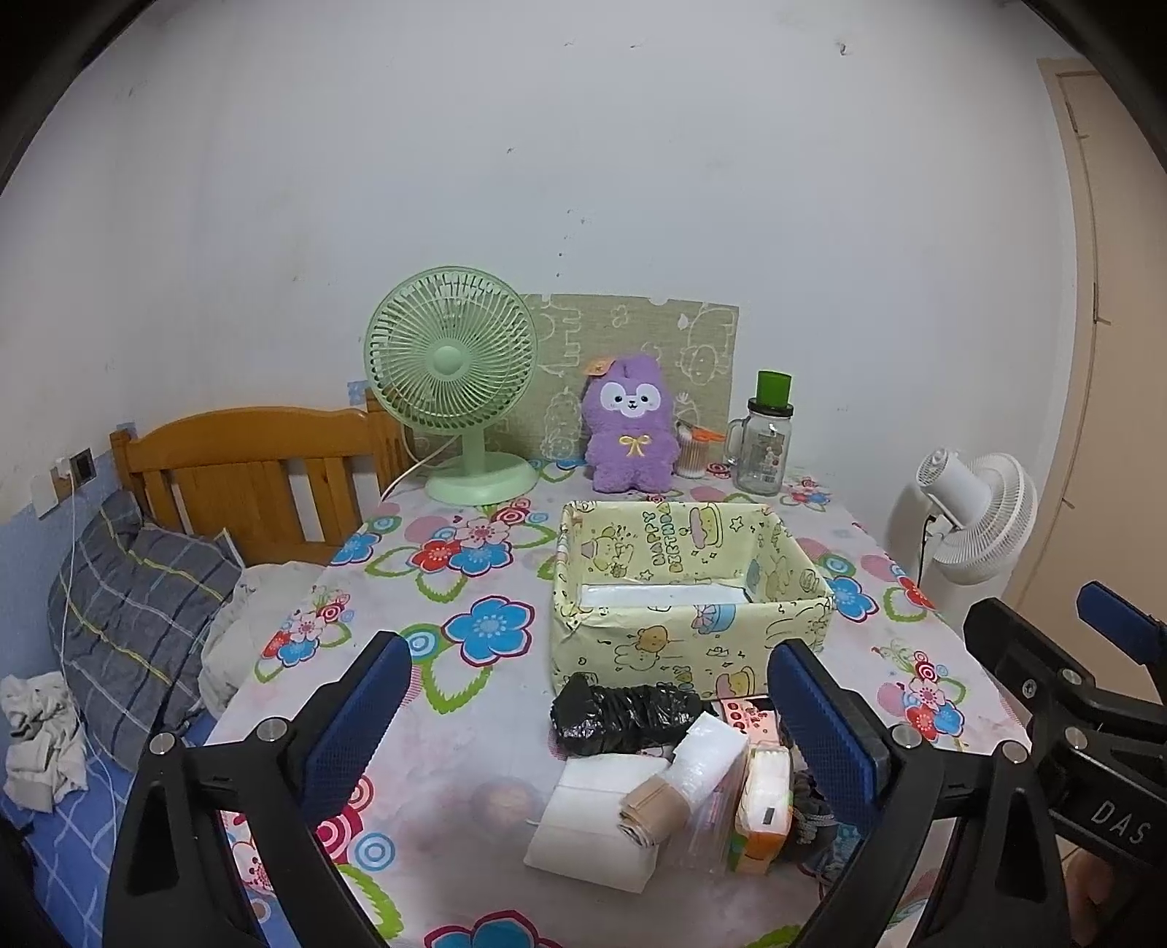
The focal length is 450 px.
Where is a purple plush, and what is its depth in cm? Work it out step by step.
Position in the image: (634, 449)
Endpoints: (589, 428), (672, 422)
Size in pixels = sqrt((672 - 589)^2 + (428 - 422)^2) = 83 px
Physical size: about 12.5 cm
Depth = focal length * physical size / size in pixels = 450 * 12.5 / 83 = 67.8 cm
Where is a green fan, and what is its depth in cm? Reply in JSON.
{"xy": [451, 343], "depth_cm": 47.5}
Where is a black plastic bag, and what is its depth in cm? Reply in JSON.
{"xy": [593, 719], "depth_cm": 25.5}
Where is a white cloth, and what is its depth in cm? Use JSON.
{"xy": [269, 591], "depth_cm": 54.2}
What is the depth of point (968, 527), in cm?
63.9
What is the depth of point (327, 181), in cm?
53.5
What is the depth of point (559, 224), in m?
0.610
